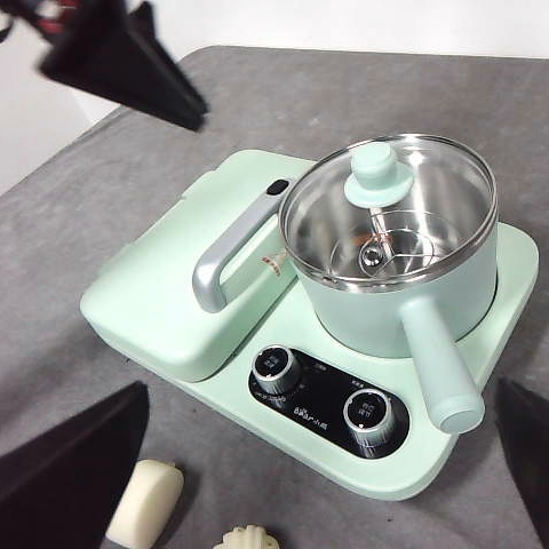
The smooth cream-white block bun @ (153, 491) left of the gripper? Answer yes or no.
yes
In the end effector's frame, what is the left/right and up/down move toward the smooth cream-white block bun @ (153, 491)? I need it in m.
It's 0.13 m left and 0.23 m down in the gripper's frame.
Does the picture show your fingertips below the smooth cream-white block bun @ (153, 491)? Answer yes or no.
No.
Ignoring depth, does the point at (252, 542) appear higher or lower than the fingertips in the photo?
In the photo, the point at (252, 542) appears lower than the fingertips.
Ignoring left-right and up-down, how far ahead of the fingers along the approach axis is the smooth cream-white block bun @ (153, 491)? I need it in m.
About 0.20 m along the axis.
